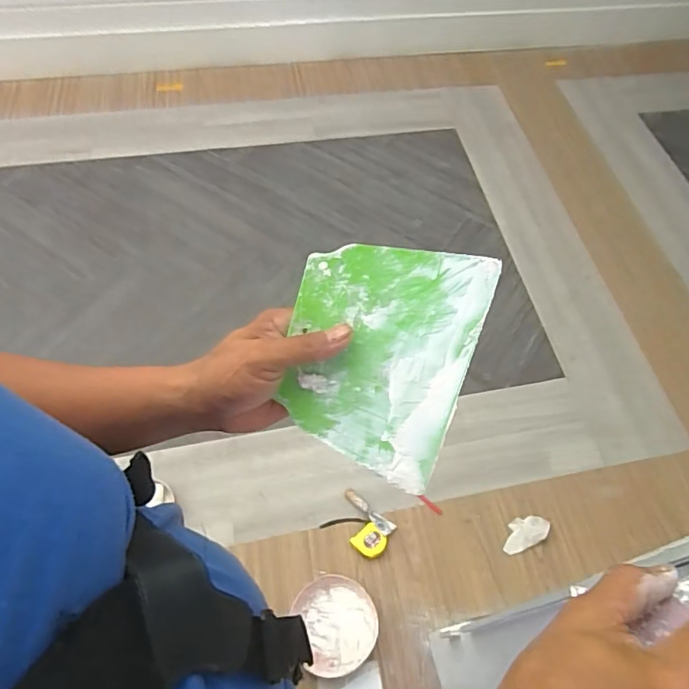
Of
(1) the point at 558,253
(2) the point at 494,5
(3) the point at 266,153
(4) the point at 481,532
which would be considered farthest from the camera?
(2) the point at 494,5

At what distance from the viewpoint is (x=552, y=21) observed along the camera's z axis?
2.359 metres

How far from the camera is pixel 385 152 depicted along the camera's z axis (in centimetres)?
209.9

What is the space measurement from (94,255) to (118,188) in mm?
340

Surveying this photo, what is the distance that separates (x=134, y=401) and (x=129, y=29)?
7.768 feet

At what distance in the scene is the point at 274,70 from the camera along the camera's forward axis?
2.303 m

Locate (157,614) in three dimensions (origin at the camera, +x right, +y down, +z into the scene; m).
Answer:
(-0.102, 0.149, 0.292)

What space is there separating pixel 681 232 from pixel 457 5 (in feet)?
4.497

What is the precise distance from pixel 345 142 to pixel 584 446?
4.808ft

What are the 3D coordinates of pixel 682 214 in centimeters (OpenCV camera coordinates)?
(134.6, -51.8, 197.9)

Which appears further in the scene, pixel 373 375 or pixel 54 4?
pixel 54 4

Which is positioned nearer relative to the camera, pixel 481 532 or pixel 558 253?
pixel 481 532

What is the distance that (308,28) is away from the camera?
2.286 metres

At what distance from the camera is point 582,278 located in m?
1.812

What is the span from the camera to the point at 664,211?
1999 mm

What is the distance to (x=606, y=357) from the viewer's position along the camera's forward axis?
1.605 meters

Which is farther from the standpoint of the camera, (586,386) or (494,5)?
(494,5)

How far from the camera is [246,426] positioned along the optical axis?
40.3 centimetres

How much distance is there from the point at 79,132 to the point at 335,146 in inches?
38.05

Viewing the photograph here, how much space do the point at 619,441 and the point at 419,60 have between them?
74.63 inches

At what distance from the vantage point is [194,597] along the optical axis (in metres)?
0.311

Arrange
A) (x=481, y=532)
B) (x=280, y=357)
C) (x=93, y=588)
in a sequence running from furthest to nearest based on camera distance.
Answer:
(x=481, y=532), (x=280, y=357), (x=93, y=588)

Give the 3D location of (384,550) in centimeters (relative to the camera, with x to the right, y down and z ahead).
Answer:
(10.3, 52.6, 131.2)
